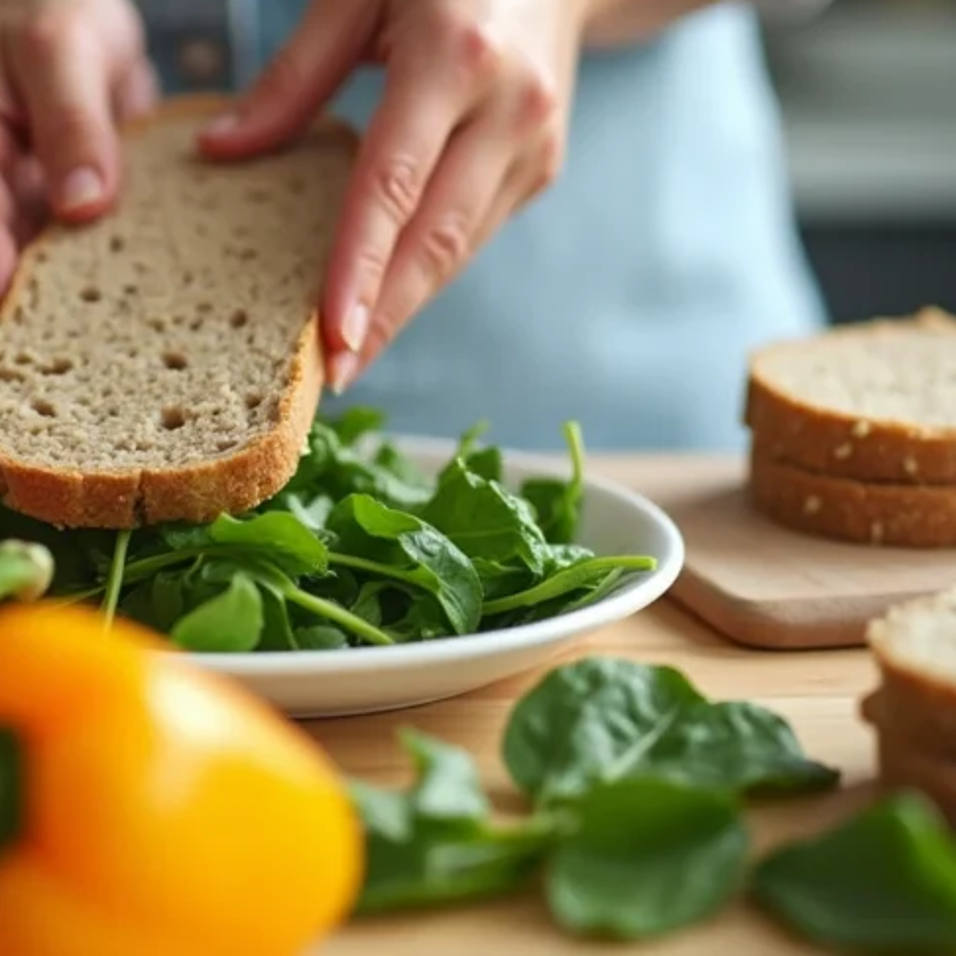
Query: I'm curious how wide the seeded bread slice at (x=158, y=339) is.
Result: 11.0 cm
Query: Actual length of the seeded bread slice at (x=158, y=339), please.
Result: 16.3 cm
Query: I need to know which of the white ceramic plate at (x=410, y=661) and the seeded bread slice at (x=158, y=339) is farther from the camera.
Result: the seeded bread slice
